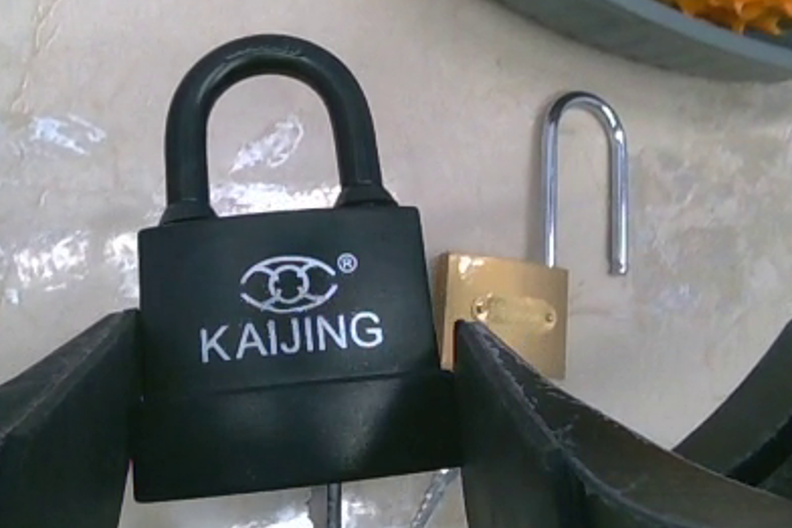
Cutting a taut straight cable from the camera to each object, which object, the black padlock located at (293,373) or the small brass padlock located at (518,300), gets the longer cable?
the small brass padlock

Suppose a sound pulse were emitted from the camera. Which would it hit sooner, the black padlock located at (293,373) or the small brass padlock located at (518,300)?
the black padlock

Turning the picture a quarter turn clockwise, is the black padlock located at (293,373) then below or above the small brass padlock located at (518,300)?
above

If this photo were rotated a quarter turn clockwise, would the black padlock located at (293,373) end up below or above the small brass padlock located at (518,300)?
above

